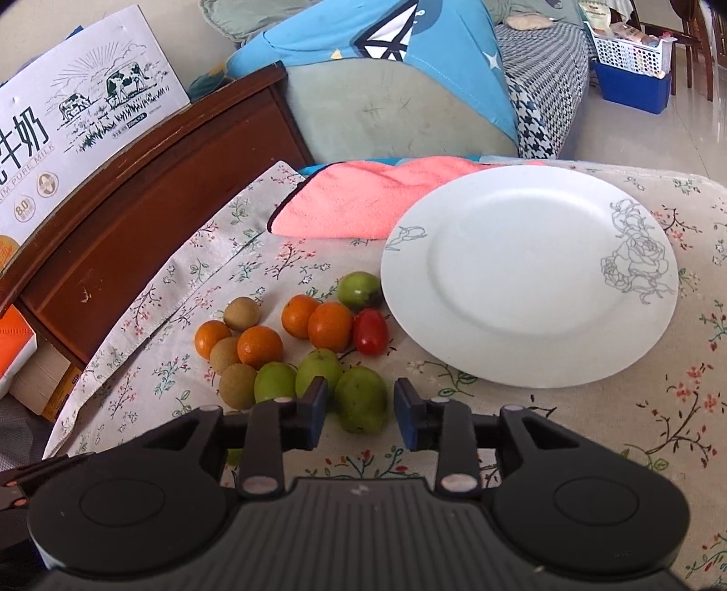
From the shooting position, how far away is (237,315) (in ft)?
0.833

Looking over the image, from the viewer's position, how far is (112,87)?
0.279m

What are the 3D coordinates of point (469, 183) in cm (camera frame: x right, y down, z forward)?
(9.5, -10.5, 26.5)

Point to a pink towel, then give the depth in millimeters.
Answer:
(364, 200), 297 millimeters

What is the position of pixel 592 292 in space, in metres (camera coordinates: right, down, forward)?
(0.141, -0.008, 0.168)

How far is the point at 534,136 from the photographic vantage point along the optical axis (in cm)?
38.4

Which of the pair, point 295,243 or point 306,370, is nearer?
point 306,370

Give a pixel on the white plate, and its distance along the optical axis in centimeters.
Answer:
(530, 277), 19.4 centimeters

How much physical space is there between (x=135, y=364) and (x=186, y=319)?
8.3 centimetres

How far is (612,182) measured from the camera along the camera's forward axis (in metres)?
0.235

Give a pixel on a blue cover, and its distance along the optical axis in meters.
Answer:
(443, 47), 0.271 meters

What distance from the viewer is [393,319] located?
0.216m

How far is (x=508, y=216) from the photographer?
0.236 m

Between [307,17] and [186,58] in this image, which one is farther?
[186,58]

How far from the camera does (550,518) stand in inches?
1.68

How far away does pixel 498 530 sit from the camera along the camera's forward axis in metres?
0.043

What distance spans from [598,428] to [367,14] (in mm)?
431

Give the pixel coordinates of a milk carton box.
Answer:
[68,123]

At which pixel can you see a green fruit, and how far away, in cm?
(362,399), 16.1 cm

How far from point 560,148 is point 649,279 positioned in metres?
0.623

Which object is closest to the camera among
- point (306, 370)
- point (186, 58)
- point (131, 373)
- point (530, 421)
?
point (530, 421)

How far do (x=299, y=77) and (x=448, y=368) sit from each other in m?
0.450
